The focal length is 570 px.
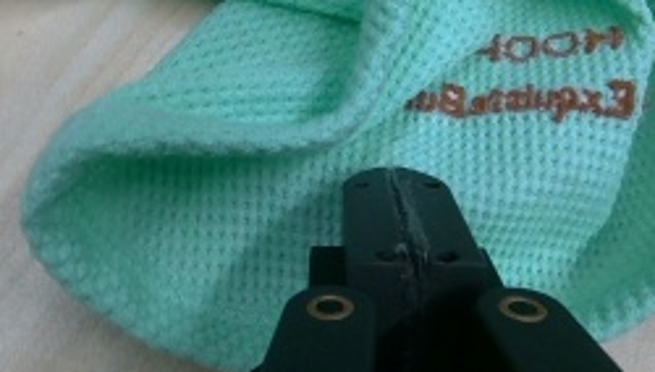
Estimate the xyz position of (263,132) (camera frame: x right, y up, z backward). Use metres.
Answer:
(-0.010, 0.009, -0.093)

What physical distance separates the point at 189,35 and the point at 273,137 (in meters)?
0.030

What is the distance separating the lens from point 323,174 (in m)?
0.096

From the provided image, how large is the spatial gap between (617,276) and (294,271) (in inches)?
2.23

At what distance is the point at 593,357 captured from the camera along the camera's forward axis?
0.199 ft

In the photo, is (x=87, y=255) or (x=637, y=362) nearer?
(x=87, y=255)

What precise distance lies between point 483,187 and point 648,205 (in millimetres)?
33

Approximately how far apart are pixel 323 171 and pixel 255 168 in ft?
0.037

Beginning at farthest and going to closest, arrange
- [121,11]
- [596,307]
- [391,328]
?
[121,11] > [596,307] > [391,328]

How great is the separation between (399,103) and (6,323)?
0.079 m

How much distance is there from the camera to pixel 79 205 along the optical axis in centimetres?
8.8

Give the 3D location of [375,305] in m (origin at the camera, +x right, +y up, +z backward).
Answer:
(0.007, -0.016, -0.076)

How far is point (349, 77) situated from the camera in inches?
3.89

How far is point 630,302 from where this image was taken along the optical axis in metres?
0.096

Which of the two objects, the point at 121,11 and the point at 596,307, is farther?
the point at 121,11

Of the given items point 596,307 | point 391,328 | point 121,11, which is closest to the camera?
point 391,328

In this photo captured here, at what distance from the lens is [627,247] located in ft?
0.329

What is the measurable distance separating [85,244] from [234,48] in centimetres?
4.1

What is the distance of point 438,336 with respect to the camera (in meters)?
0.076

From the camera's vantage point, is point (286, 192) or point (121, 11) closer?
point (286, 192)

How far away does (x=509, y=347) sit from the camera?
0.062 metres

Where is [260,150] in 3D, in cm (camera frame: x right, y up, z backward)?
(-1.1, 0.6, -9.2)

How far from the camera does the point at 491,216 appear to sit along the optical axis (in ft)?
0.318
